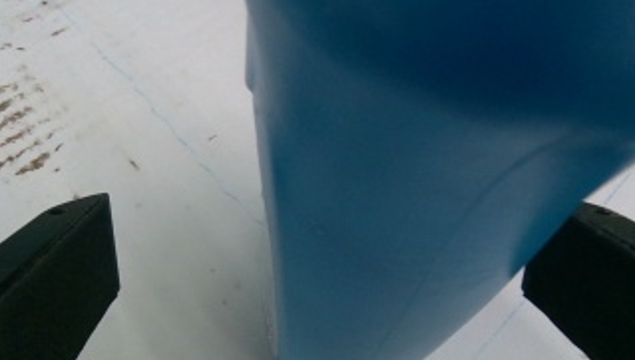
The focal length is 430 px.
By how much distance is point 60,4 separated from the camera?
256 millimetres

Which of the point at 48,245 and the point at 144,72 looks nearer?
the point at 48,245

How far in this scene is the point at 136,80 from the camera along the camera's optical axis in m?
0.227

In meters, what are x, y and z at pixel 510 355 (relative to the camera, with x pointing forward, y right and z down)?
(0.167, 0.071, 0.065)

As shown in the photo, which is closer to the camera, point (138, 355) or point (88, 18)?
point (138, 355)

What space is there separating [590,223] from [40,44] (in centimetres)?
27.4

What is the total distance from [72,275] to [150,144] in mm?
142

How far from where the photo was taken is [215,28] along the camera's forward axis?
0.830ft

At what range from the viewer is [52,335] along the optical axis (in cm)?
6.7

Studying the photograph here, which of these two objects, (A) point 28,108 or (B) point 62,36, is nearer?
(A) point 28,108

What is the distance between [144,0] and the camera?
262 mm

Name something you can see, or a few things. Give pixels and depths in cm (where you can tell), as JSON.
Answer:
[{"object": "smudged white tabletop", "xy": [56, 74], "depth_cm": 22.5}, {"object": "blue bottle", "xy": [417, 193]}]

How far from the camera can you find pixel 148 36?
0.805 feet

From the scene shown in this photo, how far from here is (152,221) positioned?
0.603ft

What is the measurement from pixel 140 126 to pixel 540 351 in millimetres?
200

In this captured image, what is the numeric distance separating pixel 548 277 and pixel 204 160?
0.154 meters

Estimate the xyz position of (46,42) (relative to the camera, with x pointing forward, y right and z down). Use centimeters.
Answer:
(23.8, -15.7, -8.0)

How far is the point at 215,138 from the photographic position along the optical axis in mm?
210
